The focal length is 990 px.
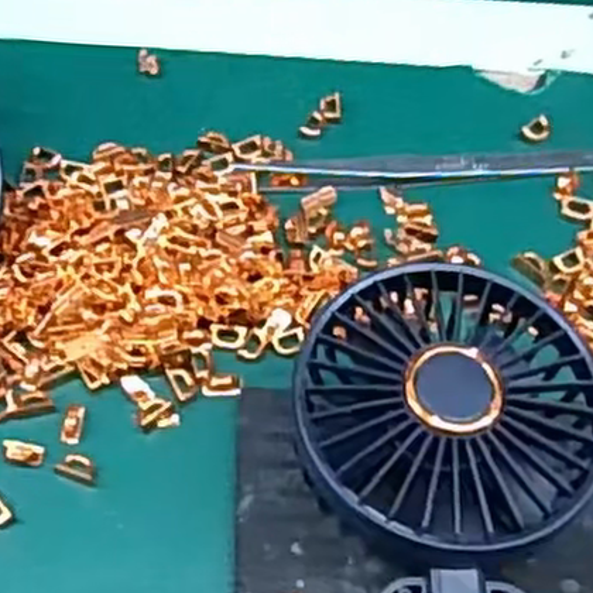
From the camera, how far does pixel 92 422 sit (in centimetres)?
32.6

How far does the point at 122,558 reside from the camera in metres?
0.308

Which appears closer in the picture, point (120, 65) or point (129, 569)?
point (129, 569)

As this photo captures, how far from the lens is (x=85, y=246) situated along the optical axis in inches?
13.76

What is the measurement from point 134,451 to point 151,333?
40 millimetres

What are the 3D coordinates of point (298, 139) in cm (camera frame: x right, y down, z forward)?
(0.1, -6.3, 39.4)

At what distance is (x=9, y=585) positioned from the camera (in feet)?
0.986

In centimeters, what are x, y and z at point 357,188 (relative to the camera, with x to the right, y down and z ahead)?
(2.3, -4.1, 37.7)

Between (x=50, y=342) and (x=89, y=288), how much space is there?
23 millimetres

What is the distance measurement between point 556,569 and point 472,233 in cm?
12.5

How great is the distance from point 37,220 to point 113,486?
0.104 metres

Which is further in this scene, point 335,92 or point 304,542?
point 335,92

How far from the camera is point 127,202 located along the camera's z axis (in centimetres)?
36.1

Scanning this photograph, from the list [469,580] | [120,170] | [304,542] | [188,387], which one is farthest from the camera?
[120,170]

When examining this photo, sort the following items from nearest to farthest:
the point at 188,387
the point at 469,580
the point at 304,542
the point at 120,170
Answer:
the point at 469,580
the point at 304,542
the point at 188,387
the point at 120,170

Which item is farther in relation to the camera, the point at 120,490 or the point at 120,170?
the point at 120,170

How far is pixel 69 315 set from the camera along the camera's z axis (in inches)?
13.13

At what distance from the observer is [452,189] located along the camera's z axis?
38.3 centimetres

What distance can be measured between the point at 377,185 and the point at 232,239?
0.063 m

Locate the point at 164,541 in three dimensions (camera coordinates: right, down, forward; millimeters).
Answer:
(-42, 77, 312)

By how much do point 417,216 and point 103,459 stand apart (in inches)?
5.73

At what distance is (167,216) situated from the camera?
14.03 inches

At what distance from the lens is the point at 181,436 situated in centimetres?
32.8
